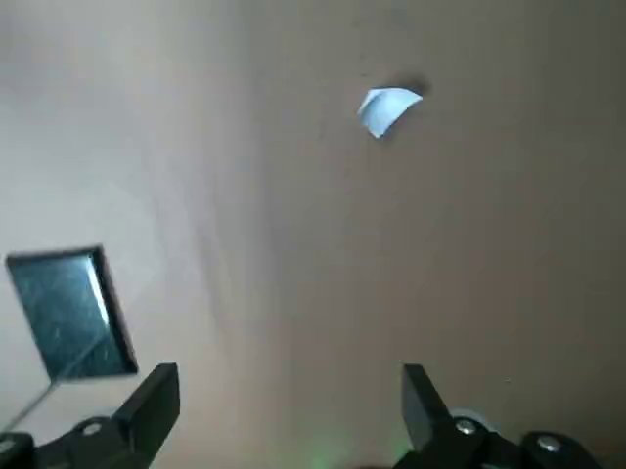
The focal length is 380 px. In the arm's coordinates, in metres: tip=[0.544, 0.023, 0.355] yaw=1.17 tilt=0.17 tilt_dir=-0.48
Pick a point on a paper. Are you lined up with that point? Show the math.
Paper: at (388, 109)
Spot straight below the gripper: (312, 201)
Offset right in the picture ≈ 0.094 m
Offset up in the picture ≈ 0.112 m
Picture right, in the arm's axes = (cos(yaw), sin(yaw)) = (cos(1.17), sin(1.17)) = (0.390, 0.921)
Picture up, in the arm's axes = (-sin(yaw), cos(yaw)) = (-0.921, 0.390)
Move = offset right · picture right + offset up · picture up = 0.094 · (0.390, 0.921) + 0.112 · (-0.921, 0.390) = (-0.066, 0.130) m
Target = tip + move = (0.544, 0.023) + (-0.066, 0.130) = (0.478, 0.153) m
Length of the move = √((-0.066)² + 0.130²) = 0.146 m
Lined up (within 0.02 m)? 0.146 ≥ 0.02, so no
